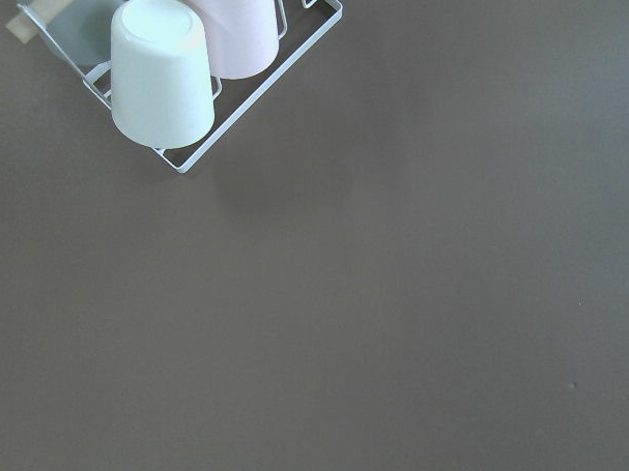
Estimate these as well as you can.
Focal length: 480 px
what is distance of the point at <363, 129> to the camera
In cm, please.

45.3

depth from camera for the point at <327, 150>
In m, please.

0.450

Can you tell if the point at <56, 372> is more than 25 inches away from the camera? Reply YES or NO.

NO

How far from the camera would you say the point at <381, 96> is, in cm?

45.9

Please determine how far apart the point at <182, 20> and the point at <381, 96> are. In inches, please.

8.4

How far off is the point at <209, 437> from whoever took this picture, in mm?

407

